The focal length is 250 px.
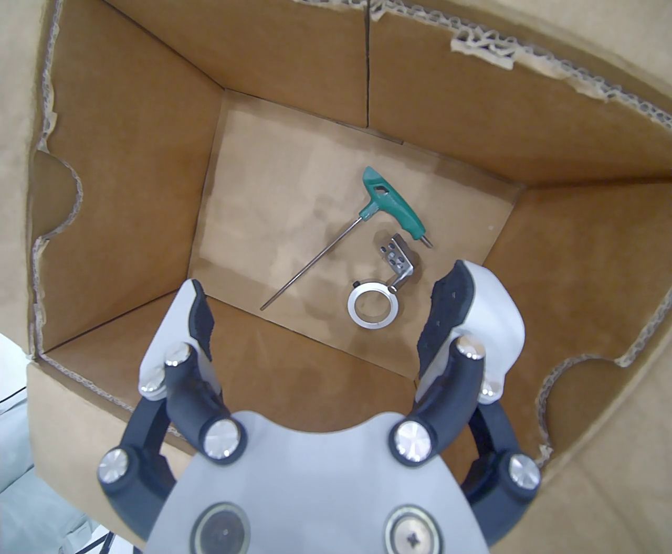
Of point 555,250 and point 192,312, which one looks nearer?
point 192,312

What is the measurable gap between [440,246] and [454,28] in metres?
0.182

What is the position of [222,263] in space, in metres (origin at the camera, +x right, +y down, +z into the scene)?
(-0.116, -0.003, 0.275)

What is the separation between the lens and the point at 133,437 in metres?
0.066

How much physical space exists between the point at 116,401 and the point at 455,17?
248 millimetres

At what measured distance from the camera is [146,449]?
65 mm

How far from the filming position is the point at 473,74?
92mm

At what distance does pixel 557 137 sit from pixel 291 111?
0.200m

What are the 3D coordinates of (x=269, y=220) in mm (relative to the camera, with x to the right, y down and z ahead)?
(-60, -46, 254)

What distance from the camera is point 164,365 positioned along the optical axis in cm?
7.8

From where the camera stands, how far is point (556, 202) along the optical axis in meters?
0.162

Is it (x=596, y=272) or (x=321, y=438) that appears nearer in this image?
(x=321, y=438)

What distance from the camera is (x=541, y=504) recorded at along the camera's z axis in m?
0.099

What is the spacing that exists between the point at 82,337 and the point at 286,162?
21.7 centimetres

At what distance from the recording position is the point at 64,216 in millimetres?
143

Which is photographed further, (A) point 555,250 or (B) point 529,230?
(B) point 529,230

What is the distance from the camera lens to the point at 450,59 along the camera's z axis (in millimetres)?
89

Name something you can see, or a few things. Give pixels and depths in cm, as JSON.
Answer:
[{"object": "box", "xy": [131, 158], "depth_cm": 17.0}]
